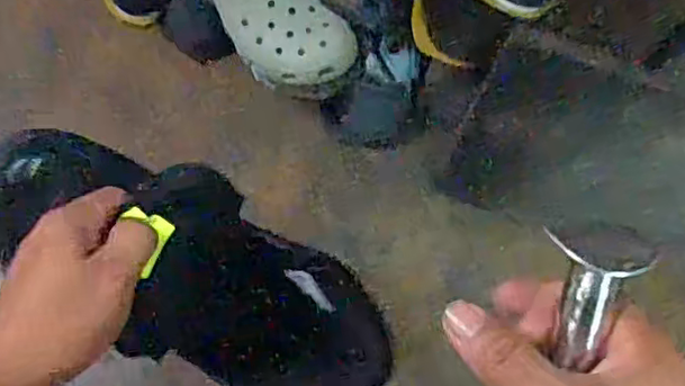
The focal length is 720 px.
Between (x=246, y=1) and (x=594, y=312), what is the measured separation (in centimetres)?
57.2

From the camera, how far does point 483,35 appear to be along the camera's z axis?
2.299ft

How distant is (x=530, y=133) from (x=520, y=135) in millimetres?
11

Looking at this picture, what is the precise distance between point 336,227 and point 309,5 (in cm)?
26.1

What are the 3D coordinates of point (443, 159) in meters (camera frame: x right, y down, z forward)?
(0.112, -0.038, 0.802)

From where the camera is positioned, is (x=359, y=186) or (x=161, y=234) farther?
(x=359, y=186)

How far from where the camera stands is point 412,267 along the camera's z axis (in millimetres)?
832

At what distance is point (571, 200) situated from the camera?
0.75 metres

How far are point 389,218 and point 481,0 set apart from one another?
277mm

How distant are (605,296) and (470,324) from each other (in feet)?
0.18

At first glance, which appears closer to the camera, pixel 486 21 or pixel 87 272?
pixel 87 272

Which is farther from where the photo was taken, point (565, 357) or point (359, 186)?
point (359, 186)

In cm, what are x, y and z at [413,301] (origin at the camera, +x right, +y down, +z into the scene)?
(8.0, 12.3, 83.0)

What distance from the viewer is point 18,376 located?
0.34 meters

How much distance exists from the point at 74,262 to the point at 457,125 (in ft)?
1.65

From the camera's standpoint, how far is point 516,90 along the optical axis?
0.71 metres

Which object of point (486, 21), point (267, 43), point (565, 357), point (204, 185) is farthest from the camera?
point (267, 43)

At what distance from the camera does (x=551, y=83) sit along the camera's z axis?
0.70m

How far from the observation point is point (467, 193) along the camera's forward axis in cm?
79.1

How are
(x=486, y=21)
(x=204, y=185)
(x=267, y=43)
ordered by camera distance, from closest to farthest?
(x=204, y=185), (x=486, y=21), (x=267, y=43)

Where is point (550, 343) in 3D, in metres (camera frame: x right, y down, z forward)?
(0.086, 0.062, 0.305)

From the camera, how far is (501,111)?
73.2 centimetres

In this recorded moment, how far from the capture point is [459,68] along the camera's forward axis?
73.4 centimetres
